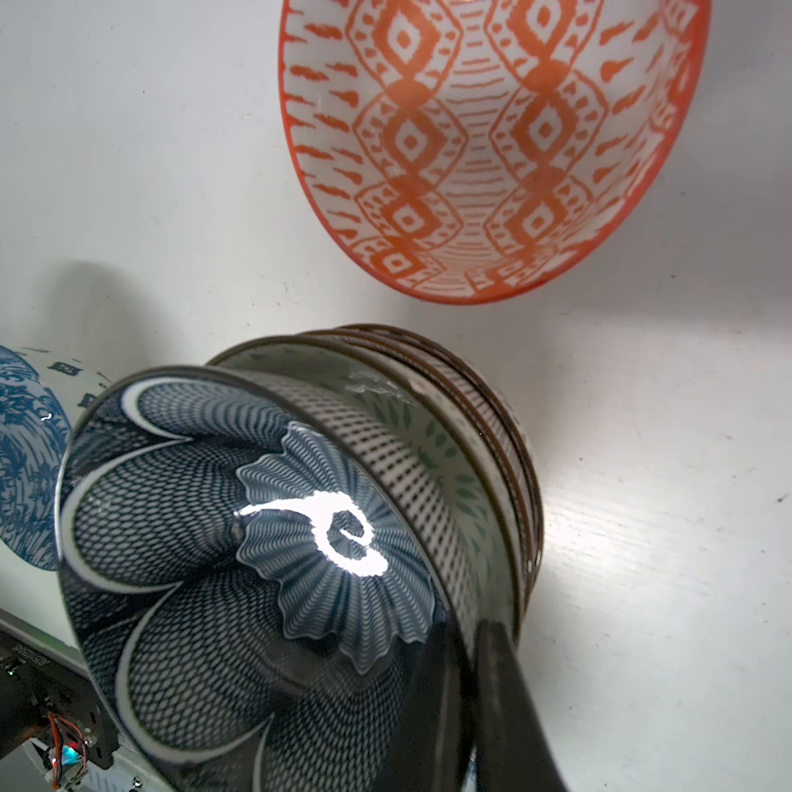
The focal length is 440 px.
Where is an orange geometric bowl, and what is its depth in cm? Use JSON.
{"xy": [483, 125], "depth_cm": 16.1}
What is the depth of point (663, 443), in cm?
16.9
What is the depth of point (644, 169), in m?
0.11
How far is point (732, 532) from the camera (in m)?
0.17
